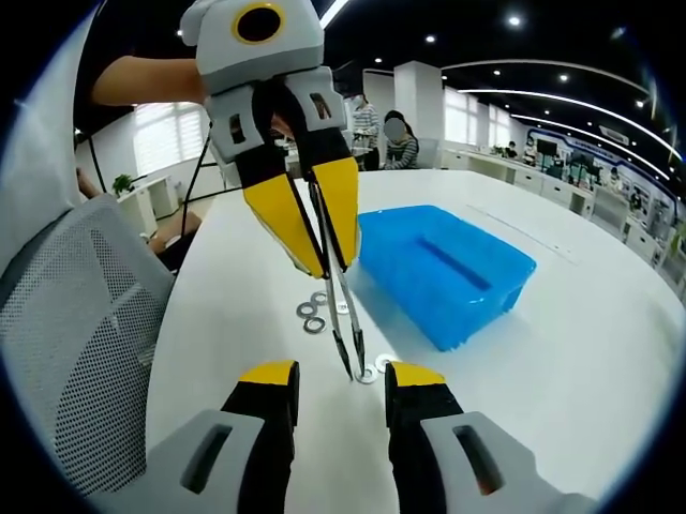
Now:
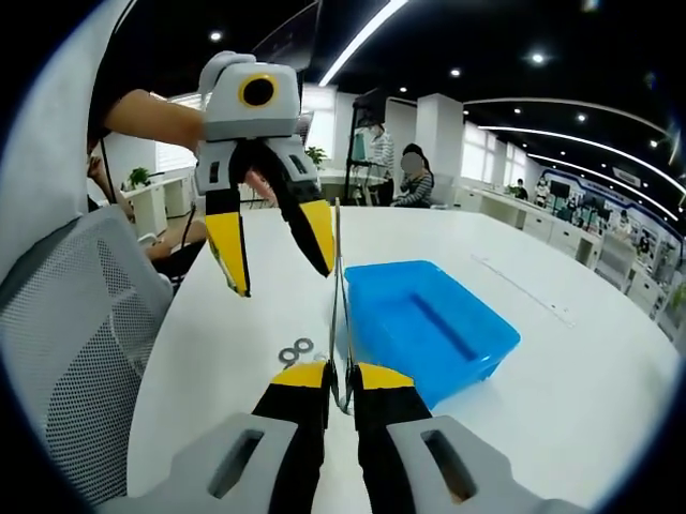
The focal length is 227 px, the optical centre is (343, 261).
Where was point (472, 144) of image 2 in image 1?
[453, 107]
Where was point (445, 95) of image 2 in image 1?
[422, 62]
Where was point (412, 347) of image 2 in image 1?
[430, 287]
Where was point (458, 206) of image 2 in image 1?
[445, 169]
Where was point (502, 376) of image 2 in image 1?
[522, 308]
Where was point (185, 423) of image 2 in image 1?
[205, 402]
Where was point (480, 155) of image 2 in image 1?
[463, 118]
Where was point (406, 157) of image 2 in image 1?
[389, 124]
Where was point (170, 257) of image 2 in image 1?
[166, 251]
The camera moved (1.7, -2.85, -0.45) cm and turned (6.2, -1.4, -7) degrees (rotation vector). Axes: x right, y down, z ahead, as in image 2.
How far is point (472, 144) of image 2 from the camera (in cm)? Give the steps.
Match in image 1: (453, 107)
Lens distortion: too large to triangulate
Estimated depth ≈ 426.9 cm
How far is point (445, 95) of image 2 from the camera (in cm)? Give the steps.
Match in image 1: (422, 62)
Lens distortion: too large to triangulate
Estimated depth ≈ 321.2 cm
